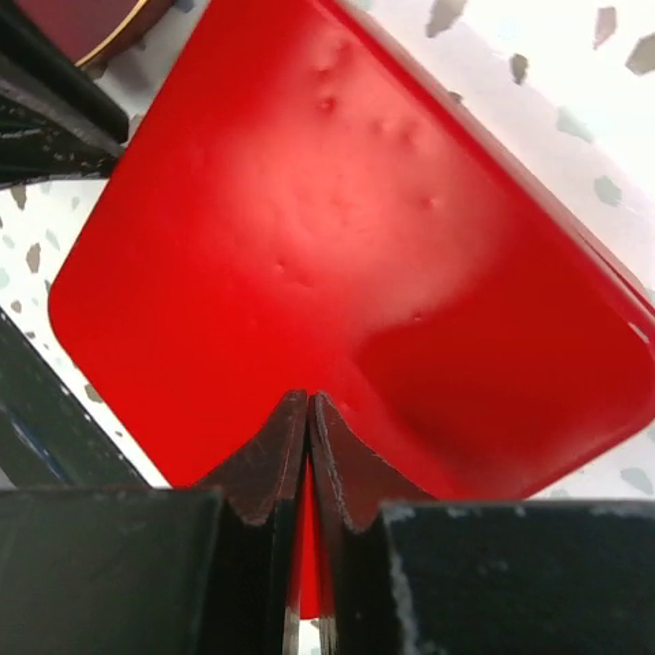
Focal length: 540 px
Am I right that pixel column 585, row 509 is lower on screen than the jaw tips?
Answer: Yes.
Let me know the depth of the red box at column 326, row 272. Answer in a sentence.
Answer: Measured from the camera, the red box at column 326, row 272 is 17.3 centimeters away.
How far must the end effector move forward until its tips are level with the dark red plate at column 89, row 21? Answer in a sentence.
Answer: Only counting the approach direction, the dark red plate at column 89, row 21 is forward of the fingertip plane by 20.7 centimeters.
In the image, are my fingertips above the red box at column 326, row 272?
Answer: No.
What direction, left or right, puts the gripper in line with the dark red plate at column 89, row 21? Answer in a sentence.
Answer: In the photo, the dark red plate at column 89, row 21 is found to the left of the gripper.
